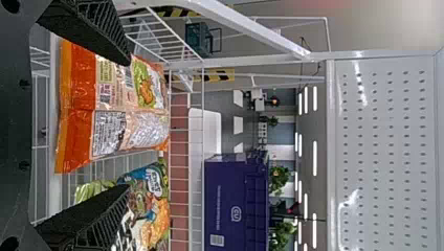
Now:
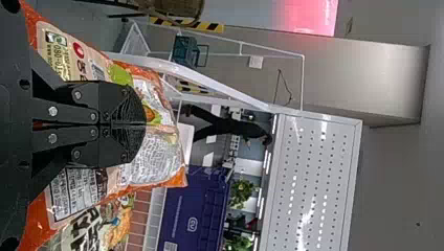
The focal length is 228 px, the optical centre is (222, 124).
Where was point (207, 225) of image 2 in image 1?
[252, 212]
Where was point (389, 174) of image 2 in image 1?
out of view
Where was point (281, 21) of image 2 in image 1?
out of view
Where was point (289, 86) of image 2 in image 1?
hidden
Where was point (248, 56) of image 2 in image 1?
hidden
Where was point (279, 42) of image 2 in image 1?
[295, 10]
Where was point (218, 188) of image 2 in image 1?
[257, 172]
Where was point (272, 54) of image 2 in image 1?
[290, 24]
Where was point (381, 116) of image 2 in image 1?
hidden
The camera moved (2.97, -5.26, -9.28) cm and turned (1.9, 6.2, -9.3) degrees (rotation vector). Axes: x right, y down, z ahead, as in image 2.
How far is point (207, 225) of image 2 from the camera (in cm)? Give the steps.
Same point in image 1: (252, 212)
Lens distortion: small
Corrected for the turn = (252, 212) rotated by (-1.9, -6.2, 9.3) degrees = (212, 222)
Disparity in x = 212 − 207 = 5 px, too small to triangulate
Estimated depth ≈ 116.3 cm
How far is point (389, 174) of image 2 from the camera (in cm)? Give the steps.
Same point in image 1: out of view, so can't triangulate
Estimated depth ≈ 227.8 cm
